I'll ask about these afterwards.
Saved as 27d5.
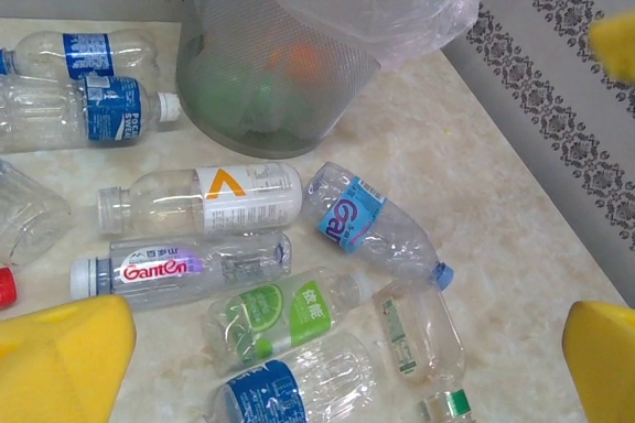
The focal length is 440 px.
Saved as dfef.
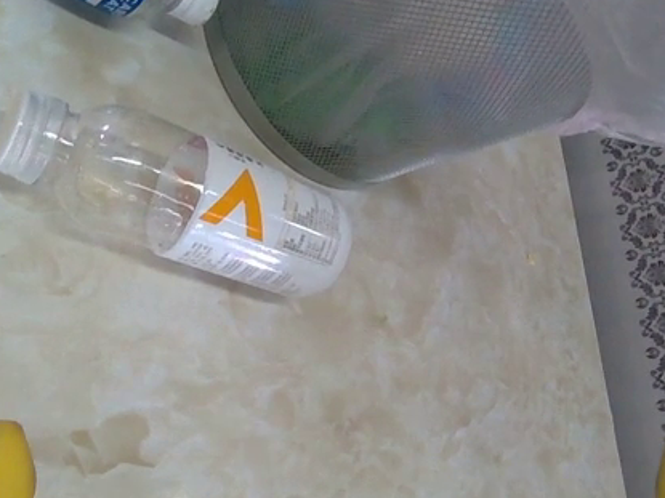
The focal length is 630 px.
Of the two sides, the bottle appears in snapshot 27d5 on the left.
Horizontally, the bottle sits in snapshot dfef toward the left.
